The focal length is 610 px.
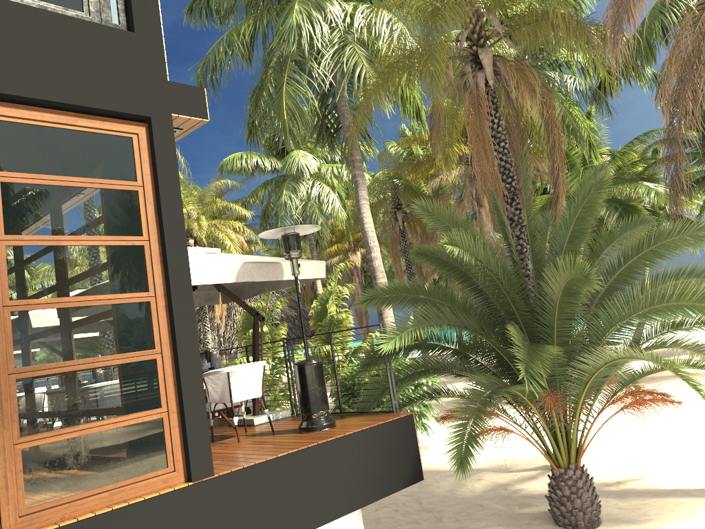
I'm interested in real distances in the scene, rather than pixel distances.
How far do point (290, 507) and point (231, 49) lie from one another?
45.5 feet

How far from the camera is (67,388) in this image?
4247 mm

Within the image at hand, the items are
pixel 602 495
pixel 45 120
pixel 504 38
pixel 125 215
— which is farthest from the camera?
pixel 504 38

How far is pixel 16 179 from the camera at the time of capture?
4.27 m

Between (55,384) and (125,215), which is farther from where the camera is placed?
(125,215)

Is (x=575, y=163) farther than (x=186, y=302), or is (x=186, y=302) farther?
(x=575, y=163)

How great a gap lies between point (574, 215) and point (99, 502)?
5.77 m

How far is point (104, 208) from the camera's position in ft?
15.4

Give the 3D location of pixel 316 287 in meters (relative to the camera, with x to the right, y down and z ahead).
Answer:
(-1.89, 1.82, 31.95)

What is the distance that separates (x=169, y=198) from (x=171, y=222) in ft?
0.65

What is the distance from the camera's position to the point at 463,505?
29.2ft

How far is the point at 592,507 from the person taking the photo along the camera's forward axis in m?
7.59

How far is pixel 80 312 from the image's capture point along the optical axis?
441cm

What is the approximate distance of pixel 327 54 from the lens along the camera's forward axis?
49.7 ft

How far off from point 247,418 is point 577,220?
4.68m

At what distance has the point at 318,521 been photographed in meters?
5.42

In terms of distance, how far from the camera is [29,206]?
4.31 m

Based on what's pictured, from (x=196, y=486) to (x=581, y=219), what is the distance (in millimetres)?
5099

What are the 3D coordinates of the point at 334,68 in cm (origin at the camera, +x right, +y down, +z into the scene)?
(-49, -492, 1630)

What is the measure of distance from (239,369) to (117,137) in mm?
2750

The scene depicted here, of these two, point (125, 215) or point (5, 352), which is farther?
point (125, 215)

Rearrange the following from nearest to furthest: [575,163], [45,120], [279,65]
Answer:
[45,120] < [279,65] < [575,163]

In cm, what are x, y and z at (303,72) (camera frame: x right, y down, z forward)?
(-139, -517, 1753)
